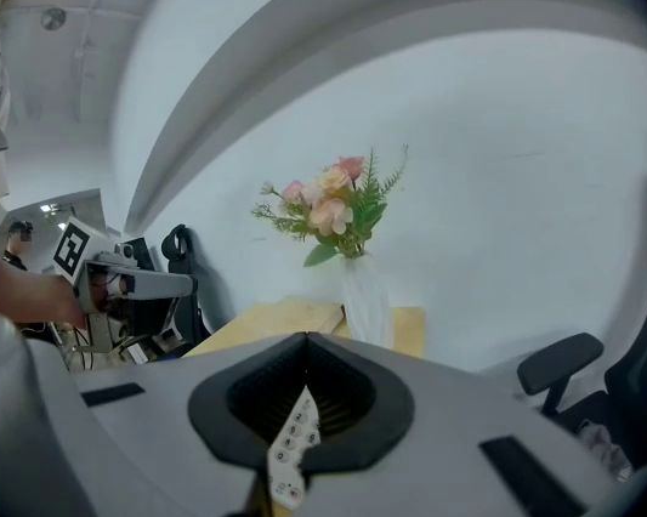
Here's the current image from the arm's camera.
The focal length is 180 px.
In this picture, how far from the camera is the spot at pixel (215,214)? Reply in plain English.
Maybe 66.9 centimetres.
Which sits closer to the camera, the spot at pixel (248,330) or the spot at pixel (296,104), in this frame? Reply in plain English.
The spot at pixel (296,104) sits closer.
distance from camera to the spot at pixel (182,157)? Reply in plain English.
Looks like 66.4 centimetres.
